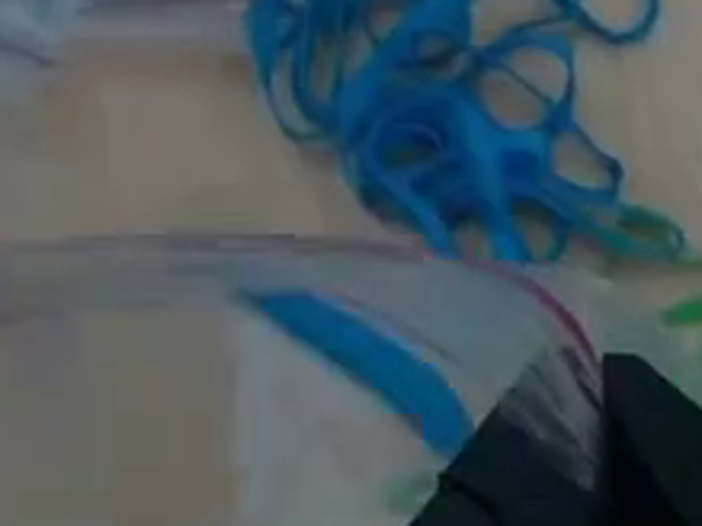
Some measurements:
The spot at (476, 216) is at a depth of 30.7 centimeters.
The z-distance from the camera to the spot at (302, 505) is 30.4 centimeters.
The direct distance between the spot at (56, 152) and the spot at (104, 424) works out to 9.1 centimeters.
